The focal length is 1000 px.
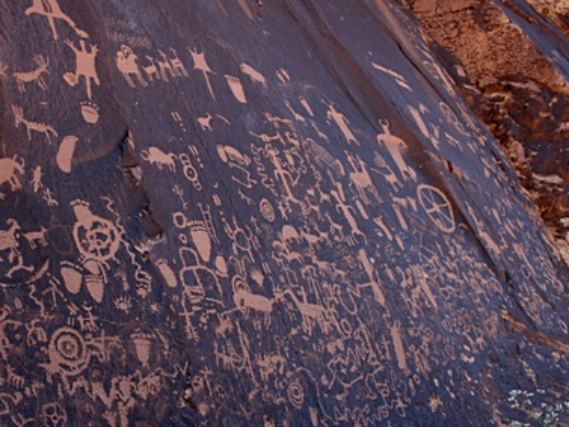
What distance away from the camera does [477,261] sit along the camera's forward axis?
524 cm

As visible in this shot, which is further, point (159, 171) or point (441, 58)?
point (441, 58)

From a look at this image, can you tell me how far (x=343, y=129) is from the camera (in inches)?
202

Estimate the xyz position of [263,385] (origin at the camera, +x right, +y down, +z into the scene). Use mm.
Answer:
(-81, 653, 3782)

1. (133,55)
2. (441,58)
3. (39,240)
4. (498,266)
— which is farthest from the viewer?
(441,58)

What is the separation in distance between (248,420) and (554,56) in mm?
4290

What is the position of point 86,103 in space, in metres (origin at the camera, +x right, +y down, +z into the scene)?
(-0.80, -0.45, 4.01)

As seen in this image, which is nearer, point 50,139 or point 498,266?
point 50,139

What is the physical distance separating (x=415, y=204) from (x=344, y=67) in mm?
904

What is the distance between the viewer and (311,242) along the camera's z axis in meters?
4.41

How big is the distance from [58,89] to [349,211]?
1.51m

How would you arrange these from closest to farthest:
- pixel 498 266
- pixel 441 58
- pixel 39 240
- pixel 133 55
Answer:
pixel 39 240, pixel 133 55, pixel 498 266, pixel 441 58

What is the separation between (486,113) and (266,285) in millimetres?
3191

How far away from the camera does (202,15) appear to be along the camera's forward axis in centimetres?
483

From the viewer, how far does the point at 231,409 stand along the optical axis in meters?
3.64

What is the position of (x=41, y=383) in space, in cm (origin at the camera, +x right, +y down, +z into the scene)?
(-82, 58, 331)

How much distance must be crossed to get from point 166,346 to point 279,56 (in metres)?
2.01

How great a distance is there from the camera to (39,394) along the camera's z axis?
129 inches

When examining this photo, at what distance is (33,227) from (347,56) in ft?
8.48

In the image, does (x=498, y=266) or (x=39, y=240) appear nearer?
(x=39, y=240)

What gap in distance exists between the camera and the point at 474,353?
186 inches

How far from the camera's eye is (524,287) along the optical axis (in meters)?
5.43

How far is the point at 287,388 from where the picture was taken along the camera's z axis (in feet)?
12.6
